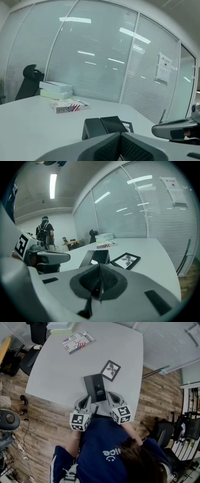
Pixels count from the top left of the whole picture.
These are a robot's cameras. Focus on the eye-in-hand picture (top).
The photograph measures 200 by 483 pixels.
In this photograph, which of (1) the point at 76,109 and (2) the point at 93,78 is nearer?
(1) the point at 76,109

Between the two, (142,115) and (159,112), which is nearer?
(142,115)

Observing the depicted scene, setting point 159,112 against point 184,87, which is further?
point 184,87

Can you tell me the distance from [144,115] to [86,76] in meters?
1.070

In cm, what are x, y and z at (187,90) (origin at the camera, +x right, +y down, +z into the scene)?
(218.6, 12.2, 109.3)

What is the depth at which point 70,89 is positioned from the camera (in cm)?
91.6

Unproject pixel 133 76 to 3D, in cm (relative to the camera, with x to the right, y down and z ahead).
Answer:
(46.6, -7.7, 100.7)

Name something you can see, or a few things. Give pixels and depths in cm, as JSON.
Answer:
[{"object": "dark block", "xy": [101, 127], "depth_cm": 17.5}]

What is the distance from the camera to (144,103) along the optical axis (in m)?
0.979

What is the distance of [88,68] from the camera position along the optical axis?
100.9 cm

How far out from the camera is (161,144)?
1.57 inches

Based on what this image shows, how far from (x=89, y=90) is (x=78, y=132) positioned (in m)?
0.738

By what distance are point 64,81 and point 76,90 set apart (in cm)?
20.9

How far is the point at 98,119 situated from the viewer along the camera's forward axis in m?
0.196

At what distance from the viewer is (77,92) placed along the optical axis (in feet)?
3.247

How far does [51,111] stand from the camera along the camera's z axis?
391mm

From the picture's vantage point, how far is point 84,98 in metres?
0.918

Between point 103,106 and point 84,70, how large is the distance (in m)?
0.556
